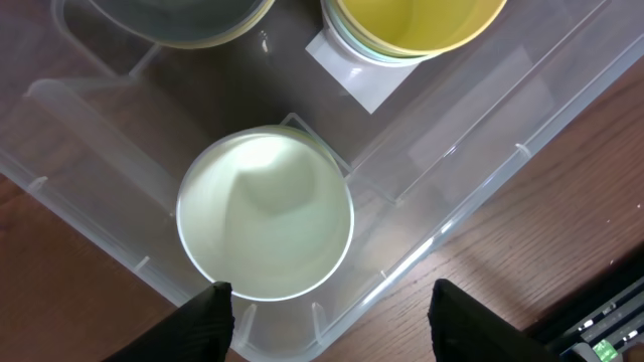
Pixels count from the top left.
The approach-axis offset between the TCP and the pale cup located at (264,213) is 7 centimetres.
From the hand's current position, the pale cup located at (264,213) is to the left.
